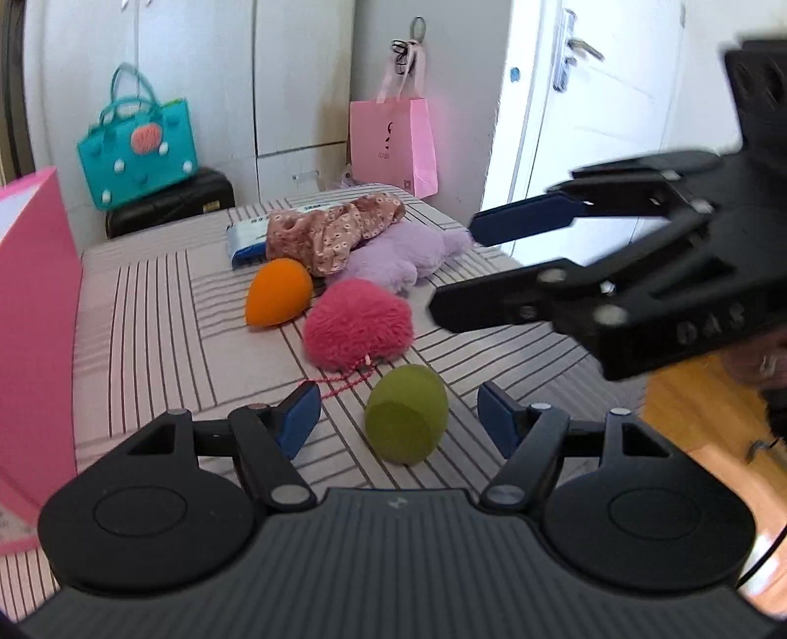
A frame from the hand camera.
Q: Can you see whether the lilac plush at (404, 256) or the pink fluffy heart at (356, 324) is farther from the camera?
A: The lilac plush is the farther one.
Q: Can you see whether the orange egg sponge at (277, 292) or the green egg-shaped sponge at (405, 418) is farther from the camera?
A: The orange egg sponge is the farther one.
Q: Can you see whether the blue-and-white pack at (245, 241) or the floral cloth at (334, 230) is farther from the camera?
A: The blue-and-white pack is the farther one.
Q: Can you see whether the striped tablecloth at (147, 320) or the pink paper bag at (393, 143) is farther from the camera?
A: The pink paper bag is the farther one.
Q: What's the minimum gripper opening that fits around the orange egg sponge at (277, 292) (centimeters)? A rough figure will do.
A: 4 centimeters wide.
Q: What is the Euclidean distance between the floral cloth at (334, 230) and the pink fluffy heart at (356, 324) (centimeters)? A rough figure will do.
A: Estimated: 8 centimeters.
